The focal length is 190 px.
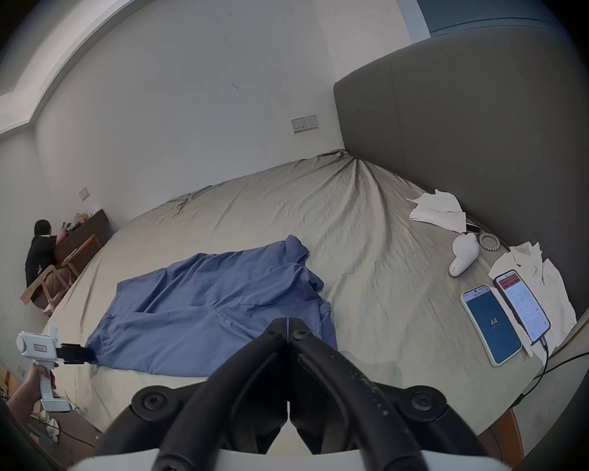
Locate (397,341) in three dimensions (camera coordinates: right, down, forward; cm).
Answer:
(15.4, 15.9, 23.6)

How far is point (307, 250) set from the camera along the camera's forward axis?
1.490 ft

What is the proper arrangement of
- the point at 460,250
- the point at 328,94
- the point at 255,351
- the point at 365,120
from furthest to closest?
the point at 328,94 > the point at 365,120 > the point at 460,250 > the point at 255,351

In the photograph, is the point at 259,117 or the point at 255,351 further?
the point at 259,117

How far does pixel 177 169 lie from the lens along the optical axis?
1.244m

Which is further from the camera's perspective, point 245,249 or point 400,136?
point 400,136

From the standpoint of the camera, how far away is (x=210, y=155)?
123.8 centimetres

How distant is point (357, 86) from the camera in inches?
28.81

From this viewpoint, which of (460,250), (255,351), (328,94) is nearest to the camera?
(255,351)

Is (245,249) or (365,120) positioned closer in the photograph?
(245,249)

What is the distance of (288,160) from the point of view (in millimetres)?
1329

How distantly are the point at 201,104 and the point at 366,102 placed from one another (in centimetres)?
105.5

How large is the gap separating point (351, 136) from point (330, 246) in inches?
35.71

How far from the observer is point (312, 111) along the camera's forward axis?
115.6 centimetres

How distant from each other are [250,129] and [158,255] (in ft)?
3.281

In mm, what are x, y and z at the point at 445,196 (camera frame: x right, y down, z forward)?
(436, -113, 444)

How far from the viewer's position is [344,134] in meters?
1.173

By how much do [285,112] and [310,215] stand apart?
94.1cm

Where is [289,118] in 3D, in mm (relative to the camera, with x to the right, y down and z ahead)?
(-30, -800, 1170)

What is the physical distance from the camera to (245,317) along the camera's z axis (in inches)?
13.07

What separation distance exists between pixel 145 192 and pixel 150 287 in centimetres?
127.1

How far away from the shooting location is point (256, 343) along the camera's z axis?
78mm

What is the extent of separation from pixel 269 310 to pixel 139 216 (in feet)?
5.511
